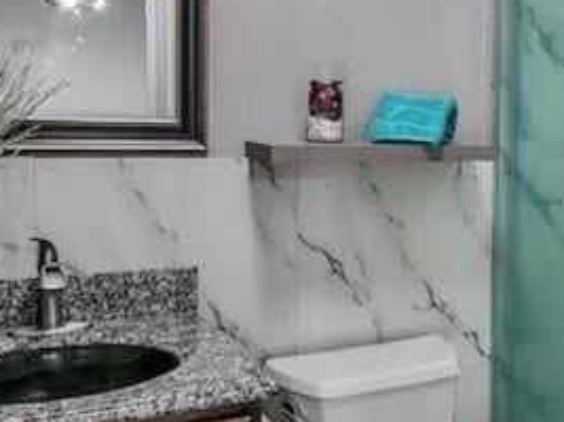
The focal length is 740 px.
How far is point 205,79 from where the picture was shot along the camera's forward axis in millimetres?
1642

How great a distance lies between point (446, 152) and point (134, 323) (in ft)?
2.64

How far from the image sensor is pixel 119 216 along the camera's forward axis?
63.2 inches

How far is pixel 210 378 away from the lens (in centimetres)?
127

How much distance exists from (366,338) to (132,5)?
962mm

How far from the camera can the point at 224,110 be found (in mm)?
1677

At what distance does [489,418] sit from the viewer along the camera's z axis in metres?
2.03

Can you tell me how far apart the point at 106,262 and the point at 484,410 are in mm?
1115

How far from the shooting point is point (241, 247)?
5.64ft

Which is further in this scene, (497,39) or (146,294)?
(497,39)

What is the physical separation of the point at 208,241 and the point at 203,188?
12cm

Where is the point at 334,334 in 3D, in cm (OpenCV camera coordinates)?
(13, 30, 181)

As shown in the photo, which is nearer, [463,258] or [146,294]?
[146,294]

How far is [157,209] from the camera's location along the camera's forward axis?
5.37ft

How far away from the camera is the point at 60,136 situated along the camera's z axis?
1552 mm

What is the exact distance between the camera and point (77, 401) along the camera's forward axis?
118cm

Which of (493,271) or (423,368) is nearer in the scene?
(423,368)

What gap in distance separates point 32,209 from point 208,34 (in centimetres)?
53

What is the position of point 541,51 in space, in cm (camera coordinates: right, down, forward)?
(68, -42, 187)

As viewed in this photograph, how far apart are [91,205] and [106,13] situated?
41 centimetres

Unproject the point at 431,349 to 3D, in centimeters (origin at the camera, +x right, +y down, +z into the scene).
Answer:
(36, 33, 175)
